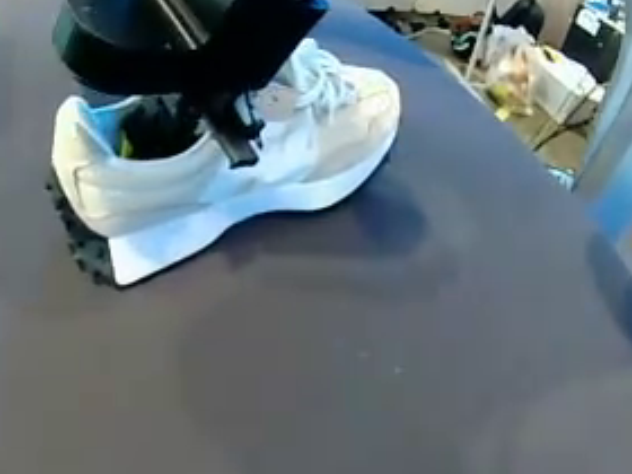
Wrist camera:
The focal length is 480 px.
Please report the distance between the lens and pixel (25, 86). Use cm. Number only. 47.2
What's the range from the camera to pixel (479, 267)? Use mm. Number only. 352
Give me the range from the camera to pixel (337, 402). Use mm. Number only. 264
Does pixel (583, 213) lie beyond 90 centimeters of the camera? No.
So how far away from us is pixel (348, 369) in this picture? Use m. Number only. 0.280
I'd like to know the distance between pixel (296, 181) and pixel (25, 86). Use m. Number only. 0.377
